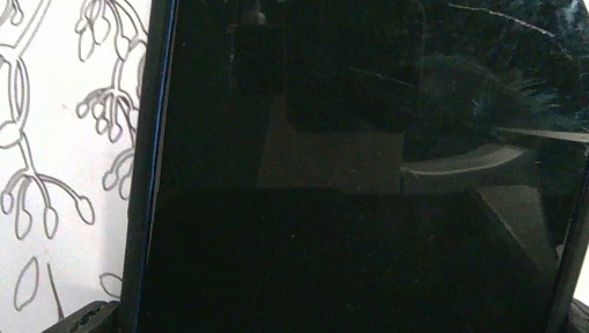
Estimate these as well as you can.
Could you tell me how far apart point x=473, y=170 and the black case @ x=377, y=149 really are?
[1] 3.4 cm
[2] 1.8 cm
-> [2] 1.8 cm
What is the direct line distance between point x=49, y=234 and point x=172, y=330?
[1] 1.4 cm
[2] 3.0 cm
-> [2] 3.0 cm
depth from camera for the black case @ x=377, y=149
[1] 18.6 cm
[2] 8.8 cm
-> [2] 8.8 cm
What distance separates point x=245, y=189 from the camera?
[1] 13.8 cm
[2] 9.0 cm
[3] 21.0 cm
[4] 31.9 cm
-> [2] 9.0 cm
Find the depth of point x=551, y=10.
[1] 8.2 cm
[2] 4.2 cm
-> [1] 8.2 cm
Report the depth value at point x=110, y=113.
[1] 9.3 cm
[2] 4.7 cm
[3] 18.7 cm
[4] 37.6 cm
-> [1] 9.3 cm
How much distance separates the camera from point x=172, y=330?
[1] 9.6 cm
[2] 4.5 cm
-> [1] 9.6 cm
